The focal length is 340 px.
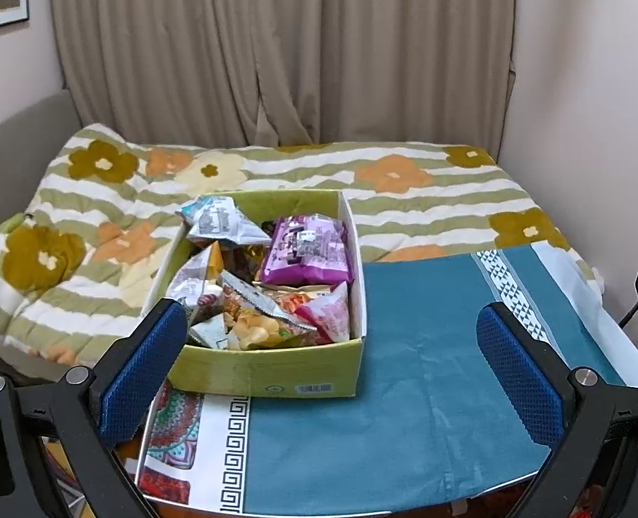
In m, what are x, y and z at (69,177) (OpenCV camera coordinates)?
(-0.972, -0.271, 1.045)

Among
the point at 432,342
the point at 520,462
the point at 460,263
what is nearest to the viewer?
the point at 520,462

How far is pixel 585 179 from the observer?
917 millimetres

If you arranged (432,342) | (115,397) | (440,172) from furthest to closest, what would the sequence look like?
(440,172) → (432,342) → (115,397)

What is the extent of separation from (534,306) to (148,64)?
160.1 centimetres

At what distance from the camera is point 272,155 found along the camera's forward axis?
1.425 metres

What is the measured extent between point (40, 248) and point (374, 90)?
1.454 m

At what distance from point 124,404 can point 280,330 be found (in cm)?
31.1

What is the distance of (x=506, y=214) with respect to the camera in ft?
3.484

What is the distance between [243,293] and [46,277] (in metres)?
0.845

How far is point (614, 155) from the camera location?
0.750 m

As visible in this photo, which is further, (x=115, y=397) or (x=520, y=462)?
(x=520, y=462)

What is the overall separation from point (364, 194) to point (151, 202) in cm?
79.1

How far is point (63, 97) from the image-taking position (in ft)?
3.769

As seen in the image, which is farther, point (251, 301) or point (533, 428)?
point (251, 301)

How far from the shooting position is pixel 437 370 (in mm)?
440

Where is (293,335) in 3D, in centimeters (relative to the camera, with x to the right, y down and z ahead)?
(-3.0, 8.8, 38.7)

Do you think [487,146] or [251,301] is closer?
[251,301]

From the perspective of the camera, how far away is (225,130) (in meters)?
1.453

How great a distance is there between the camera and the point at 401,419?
1.283ft

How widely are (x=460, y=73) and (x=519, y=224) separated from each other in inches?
31.17

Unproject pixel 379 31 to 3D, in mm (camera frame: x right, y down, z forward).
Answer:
(247, -932, 1175)

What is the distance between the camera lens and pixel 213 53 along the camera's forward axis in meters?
1.184
